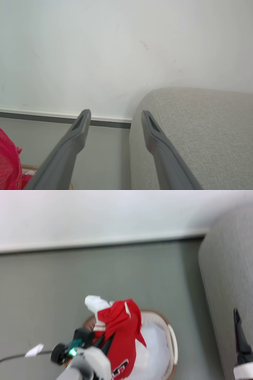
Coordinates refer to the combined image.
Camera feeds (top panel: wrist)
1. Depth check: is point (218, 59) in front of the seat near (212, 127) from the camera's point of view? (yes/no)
No
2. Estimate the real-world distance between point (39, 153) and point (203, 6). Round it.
81 cm
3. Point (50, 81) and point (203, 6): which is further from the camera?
Point (50, 81)
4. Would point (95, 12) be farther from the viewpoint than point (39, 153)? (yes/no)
No
